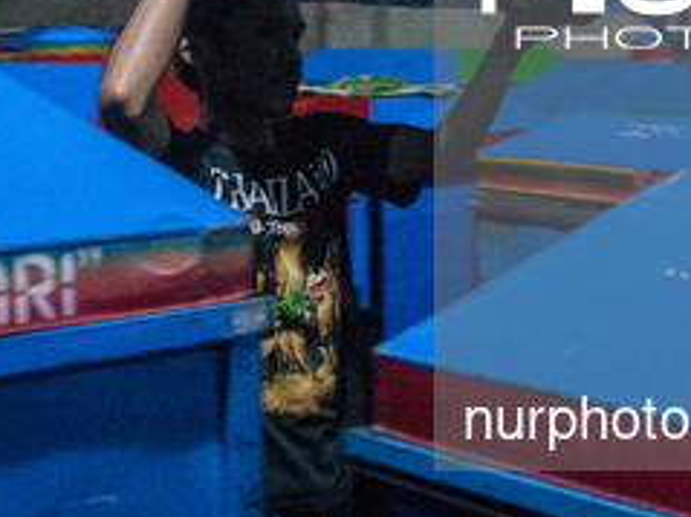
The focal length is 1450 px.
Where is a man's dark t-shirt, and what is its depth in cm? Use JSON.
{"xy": [302, 284], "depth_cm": 244.6}
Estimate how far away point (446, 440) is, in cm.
181.5
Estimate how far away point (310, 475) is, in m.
2.396
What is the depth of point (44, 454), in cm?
172.3
